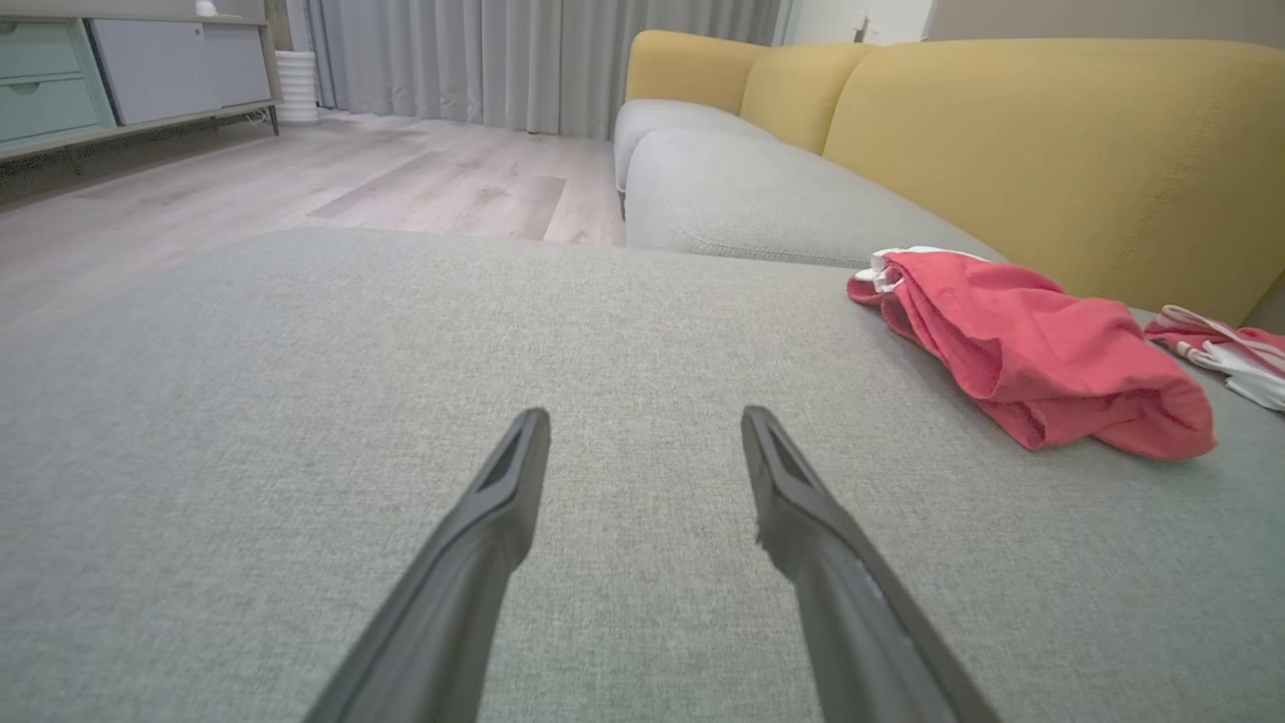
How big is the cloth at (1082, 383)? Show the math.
Real size ≈ 17.8 cm
Edges: (924, 247), (1170, 459)
Size in the image = √((1170 − 924)² + (459 − 247)²) = 325 px
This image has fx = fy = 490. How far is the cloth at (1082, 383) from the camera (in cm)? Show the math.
Depth = focal length × real size ÷ size in the image = 490 × 17.8 ÷ 325 = 26.8 cm
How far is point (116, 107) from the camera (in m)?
1.527
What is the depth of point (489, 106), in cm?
332.9
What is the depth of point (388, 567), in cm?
16.4
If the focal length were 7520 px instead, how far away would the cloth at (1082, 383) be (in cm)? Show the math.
Depth = focal length × real size ÷ size in the image = 7520 × 17.8 ÷ 325 = 411.9 cm
